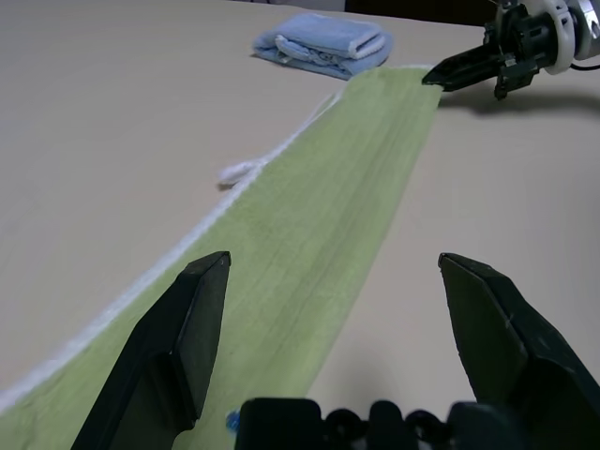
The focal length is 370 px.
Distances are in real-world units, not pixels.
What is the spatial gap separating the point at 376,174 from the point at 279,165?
68 millimetres

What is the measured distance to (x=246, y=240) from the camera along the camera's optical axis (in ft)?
0.705

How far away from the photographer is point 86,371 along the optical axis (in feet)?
0.521

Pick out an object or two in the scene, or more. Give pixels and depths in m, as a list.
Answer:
- strip [356,187]: 0.249 m

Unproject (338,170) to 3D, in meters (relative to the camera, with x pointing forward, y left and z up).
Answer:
(0.261, -0.027, 0.043)

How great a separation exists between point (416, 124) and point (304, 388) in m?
0.236

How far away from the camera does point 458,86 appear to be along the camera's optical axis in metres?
0.331

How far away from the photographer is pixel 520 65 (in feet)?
0.963

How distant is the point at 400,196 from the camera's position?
0.246m

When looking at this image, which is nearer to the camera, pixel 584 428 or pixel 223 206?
pixel 584 428

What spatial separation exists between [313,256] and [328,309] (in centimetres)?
3.4

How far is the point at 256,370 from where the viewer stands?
0.163 metres

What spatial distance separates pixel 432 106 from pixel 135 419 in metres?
0.333

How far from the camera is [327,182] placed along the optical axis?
0.827ft

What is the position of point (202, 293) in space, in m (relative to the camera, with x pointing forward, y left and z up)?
(0.092, 0.024, -0.016)

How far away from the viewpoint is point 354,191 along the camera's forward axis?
0.247 metres

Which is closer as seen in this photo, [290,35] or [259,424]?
[259,424]

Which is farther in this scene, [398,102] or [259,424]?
[398,102]
